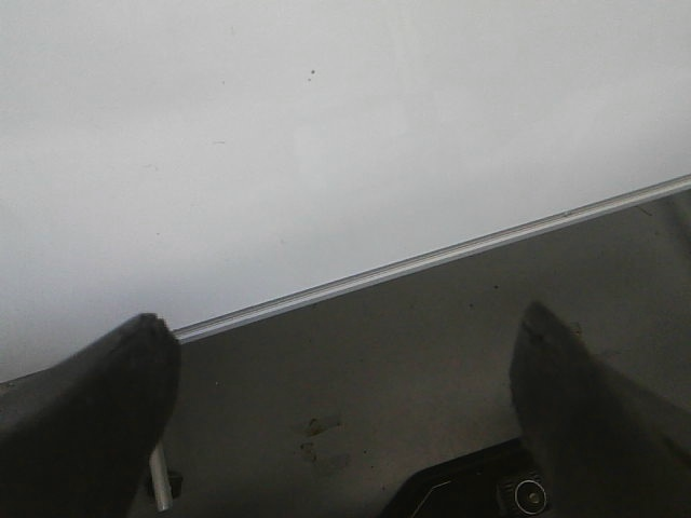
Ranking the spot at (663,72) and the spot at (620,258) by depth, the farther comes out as the spot at (620,258).
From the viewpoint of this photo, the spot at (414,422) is one thousand thirty-seven millimetres away.
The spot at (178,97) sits three hundred sixteen millimetres from the camera.
